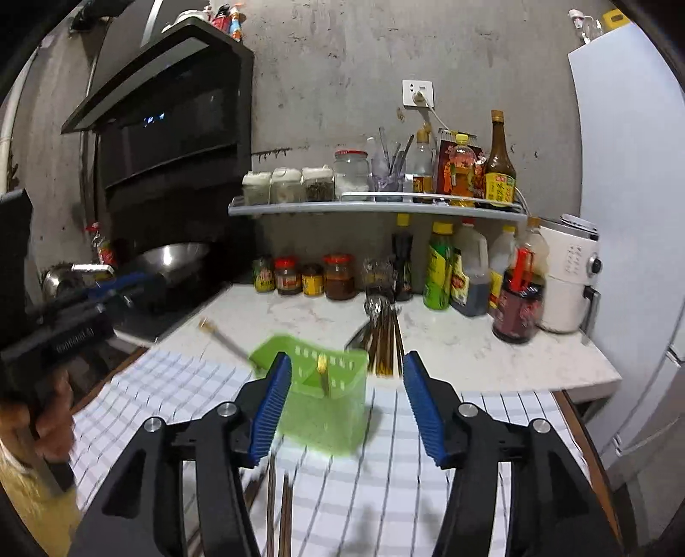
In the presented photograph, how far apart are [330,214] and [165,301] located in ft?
1.926

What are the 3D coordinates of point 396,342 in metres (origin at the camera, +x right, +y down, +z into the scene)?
(0.110, 0.110, 0.570)

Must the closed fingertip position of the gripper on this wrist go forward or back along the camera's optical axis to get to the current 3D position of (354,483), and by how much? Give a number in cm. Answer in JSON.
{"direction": "forward", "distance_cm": 14.3}

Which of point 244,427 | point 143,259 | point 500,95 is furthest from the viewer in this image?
point 143,259

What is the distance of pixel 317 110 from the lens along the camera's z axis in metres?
0.640

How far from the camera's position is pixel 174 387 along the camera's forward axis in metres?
0.413

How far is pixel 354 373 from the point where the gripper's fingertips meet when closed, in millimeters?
216

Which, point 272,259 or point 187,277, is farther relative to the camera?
point 272,259

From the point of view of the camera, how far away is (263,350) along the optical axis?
13.18 inches

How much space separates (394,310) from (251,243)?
510 mm

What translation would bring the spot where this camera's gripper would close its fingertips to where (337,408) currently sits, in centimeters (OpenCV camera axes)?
(-1.1, 9.3, 14.7)

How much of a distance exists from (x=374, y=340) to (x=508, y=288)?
332 millimetres

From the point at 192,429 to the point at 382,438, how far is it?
33.7cm

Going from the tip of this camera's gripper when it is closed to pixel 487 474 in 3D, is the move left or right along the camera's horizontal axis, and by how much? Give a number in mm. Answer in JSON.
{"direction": "right", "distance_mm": 37}

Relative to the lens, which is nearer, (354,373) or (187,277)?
(354,373)

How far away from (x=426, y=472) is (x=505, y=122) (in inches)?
33.80

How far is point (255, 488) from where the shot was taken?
0.837ft

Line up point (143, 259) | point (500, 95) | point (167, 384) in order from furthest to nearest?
point (143, 259), point (500, 95), point (167, 384)

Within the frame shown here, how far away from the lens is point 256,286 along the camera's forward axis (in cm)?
83.7

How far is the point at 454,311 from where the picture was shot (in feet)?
2.300

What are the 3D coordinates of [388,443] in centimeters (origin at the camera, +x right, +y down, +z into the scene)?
(6.0, 21.6, 33.3)

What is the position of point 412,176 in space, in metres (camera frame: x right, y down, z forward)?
(0.166, -0.294, 0.609)

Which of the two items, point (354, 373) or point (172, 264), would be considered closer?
point (354, 373)

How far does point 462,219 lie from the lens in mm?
660

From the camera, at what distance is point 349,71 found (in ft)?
1.873

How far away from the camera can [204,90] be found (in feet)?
1.893

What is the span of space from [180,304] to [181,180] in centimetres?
44.8
